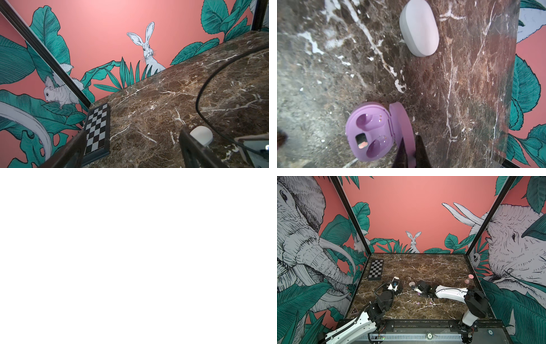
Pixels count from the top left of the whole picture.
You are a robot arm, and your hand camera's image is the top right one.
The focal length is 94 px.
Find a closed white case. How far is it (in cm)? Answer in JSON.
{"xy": [419, 27], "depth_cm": 10.7}
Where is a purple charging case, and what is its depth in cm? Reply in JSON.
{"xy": [371, 131], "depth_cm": 9.1}
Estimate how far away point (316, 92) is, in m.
0.090
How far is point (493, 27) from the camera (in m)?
0.237
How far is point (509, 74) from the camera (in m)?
0.339
